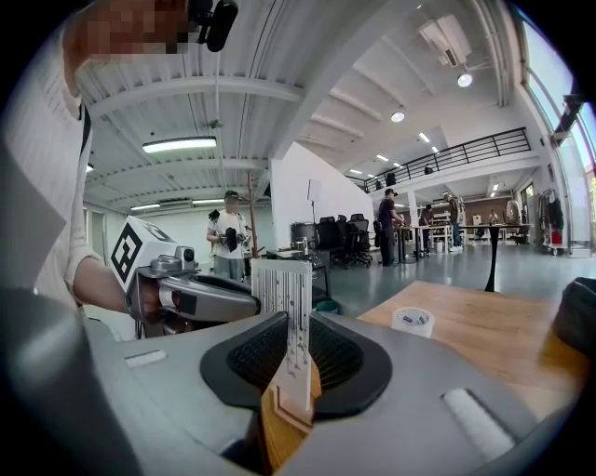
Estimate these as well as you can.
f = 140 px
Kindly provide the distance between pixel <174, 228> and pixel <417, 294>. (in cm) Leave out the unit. 616.0
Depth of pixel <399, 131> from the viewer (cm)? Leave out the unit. 444.4
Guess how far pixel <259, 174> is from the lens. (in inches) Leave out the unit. 140.6
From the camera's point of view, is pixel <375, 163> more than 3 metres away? yes
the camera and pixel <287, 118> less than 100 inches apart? yes
